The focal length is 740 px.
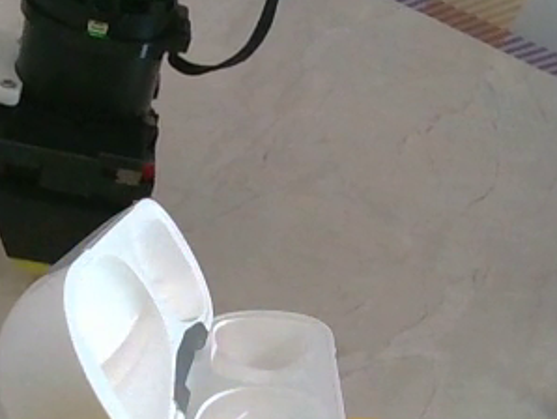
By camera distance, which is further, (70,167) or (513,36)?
(513,36)

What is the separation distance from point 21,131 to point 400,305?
8.84 inches

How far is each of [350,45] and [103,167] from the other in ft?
1.229

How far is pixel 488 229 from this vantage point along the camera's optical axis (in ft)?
1.552

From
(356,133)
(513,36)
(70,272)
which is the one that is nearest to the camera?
(70,272)

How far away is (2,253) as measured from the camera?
357mm

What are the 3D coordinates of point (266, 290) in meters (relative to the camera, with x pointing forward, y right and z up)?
(0.385, -0.007, -0.042)

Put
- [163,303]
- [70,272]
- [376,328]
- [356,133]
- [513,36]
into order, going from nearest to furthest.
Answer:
[70,272], [163,303], [376,328], [356,133], [513,36]

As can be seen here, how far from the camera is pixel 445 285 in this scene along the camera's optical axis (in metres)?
0.423

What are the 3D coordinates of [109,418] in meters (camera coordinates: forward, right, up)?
(0.067, -0.015, -0.019)

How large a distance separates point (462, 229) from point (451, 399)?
0.134 metres

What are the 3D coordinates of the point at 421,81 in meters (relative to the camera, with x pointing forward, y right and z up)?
(0.593, 0.114, 0.103)

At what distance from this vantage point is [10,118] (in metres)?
0.272

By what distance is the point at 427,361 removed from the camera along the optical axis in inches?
14.88

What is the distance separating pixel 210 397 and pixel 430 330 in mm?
323

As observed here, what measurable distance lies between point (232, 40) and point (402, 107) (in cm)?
14.0

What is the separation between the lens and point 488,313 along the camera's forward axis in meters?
0.416

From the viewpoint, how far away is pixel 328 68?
1.873 feet

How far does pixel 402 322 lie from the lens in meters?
0.393

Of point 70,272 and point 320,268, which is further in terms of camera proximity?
point 320,268

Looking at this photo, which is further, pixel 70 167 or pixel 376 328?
pixel 376 328

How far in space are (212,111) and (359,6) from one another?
244 millimetres

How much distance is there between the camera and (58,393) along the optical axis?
0.220ft
